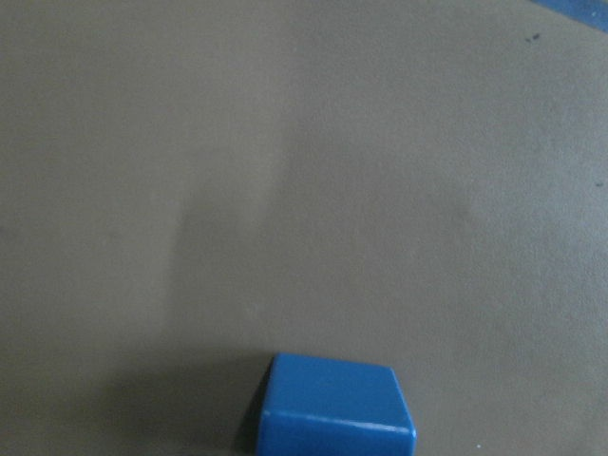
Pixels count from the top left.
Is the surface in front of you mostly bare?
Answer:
Yes
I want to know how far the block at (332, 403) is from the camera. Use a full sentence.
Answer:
The distance between the lens and the block at (332, 403) is 15.7 cm.
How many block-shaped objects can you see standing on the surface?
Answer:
One
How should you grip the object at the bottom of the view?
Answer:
Close the gripper on opposite sides
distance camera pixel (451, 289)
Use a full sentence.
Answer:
The range from the camera to pixel (451, 289) is 18.6 cm.
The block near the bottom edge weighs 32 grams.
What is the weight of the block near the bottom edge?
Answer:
The block weighs 32 grams.
